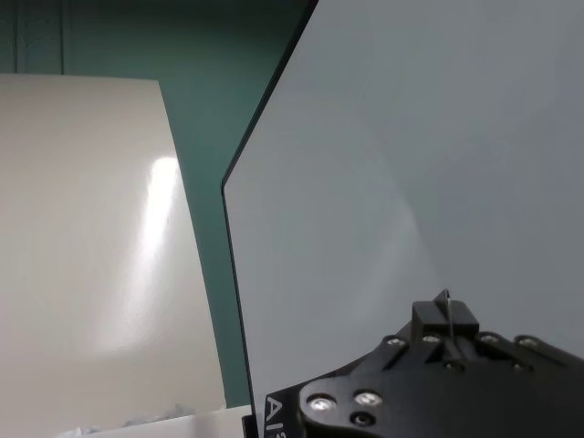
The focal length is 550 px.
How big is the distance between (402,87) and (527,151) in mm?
149

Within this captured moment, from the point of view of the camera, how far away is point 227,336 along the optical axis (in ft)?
4.888

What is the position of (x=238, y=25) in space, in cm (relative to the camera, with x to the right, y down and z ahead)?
(-24.6, -80.4, 221.6)

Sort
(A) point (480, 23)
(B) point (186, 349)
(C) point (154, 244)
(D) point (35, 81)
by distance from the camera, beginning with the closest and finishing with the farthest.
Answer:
(A) point (480, 23) < (B) point (186, 349) < (C) point (154, 244) < (D) point (35, 81)

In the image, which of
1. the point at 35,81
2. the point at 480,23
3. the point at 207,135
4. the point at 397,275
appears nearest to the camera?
the point at 480,23

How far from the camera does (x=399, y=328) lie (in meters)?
0.468

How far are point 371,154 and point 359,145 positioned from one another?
26 millimetres

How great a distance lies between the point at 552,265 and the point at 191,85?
1784 millimetres

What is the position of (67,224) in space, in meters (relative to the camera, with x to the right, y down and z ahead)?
(-0.581, -0.004, 1.387)

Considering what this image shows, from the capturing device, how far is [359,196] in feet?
1.728

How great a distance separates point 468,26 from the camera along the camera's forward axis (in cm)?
38.1

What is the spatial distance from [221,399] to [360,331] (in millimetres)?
819

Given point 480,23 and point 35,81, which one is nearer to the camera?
point 480,23

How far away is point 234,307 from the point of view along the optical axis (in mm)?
1571

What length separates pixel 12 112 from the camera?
61.14 inches

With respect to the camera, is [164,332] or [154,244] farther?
[154,244]

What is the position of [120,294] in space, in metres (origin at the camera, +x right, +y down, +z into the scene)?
(-0.426, 0.161, 1.318)

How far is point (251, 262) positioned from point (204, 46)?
1.448 metres

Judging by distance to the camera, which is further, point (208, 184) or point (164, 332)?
point (208, 184)

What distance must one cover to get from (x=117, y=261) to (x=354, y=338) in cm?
96.9

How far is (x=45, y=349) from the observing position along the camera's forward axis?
1183 mm

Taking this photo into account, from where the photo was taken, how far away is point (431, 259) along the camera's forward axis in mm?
426

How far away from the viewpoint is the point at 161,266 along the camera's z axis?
1401 mm
